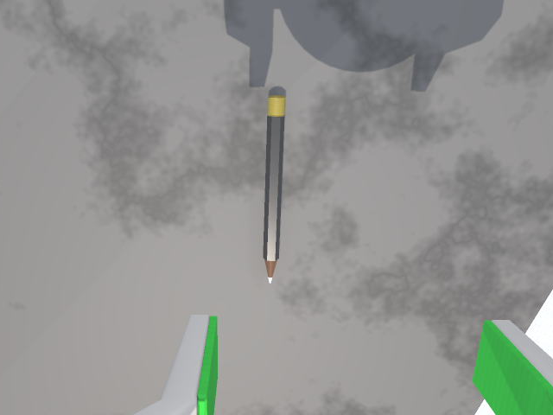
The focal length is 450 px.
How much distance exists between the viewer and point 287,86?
0.221m

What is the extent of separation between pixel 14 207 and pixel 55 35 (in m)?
0.093

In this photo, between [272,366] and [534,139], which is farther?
[272,366]

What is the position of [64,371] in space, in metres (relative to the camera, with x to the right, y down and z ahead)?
(-0.128, 0.099, 0.263)

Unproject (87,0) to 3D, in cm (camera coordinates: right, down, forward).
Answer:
(-8.9, -9.8, 20.6)

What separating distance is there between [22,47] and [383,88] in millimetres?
177

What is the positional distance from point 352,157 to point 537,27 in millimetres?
102

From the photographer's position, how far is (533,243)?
249mm

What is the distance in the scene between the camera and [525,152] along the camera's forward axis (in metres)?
0.234

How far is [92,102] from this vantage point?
219 mm

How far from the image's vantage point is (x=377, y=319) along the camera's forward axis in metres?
0.259

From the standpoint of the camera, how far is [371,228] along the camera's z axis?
0.243m

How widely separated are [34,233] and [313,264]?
15.4cm

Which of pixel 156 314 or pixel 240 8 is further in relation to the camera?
pixel 156 314

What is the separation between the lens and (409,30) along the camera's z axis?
8.50 inches

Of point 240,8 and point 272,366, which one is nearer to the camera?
point 240,8

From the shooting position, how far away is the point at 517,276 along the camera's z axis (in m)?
0.254
